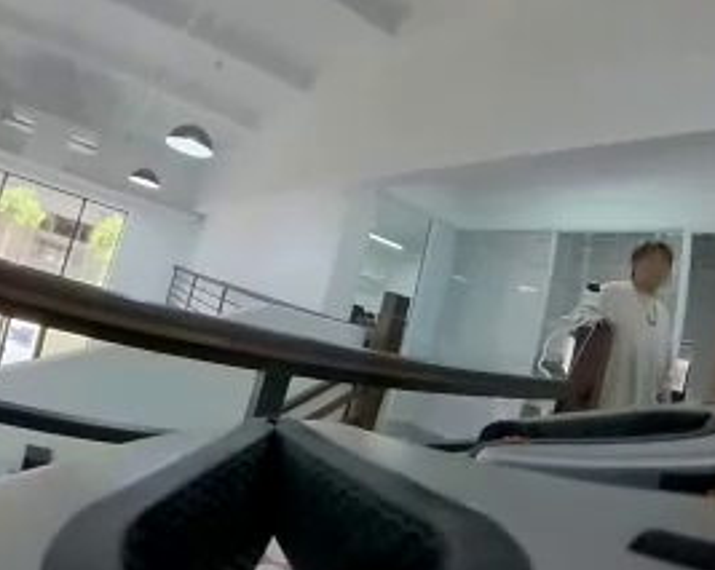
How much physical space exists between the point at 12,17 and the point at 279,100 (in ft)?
12.155

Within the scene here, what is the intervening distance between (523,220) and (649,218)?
125.9cm

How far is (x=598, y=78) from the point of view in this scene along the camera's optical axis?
1.969m

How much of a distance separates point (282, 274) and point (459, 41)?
2.913 metres

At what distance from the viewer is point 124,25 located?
11.566 feet

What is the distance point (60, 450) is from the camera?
5.613ft

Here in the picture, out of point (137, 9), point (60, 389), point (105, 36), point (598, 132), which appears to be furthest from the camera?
point (105, 36)

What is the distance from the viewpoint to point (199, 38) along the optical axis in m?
3.602

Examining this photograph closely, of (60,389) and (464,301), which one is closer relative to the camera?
(60,389)

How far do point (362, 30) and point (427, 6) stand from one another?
0.710 metres

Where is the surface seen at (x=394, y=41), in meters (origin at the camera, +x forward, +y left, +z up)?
(3.411, -0.426, 2.256)

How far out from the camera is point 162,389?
198.3 cm

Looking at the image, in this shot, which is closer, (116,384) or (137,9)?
(116,384)

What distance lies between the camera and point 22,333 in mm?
5161

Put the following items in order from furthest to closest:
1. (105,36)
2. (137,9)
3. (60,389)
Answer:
(105,36) > (137,9) > (60,389)

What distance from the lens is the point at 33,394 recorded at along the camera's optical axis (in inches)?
62.79

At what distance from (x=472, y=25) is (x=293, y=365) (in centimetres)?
304.7

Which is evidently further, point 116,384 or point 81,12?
point 81,12

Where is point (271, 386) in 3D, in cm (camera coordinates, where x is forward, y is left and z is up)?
(76.8, 16.1, -20.0)

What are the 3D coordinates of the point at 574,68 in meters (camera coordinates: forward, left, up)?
(2.083, -1.310, 1.203)

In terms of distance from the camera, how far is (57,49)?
3.597 metres

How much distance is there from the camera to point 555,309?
3.958 meters

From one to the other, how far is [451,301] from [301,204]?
6.884ft
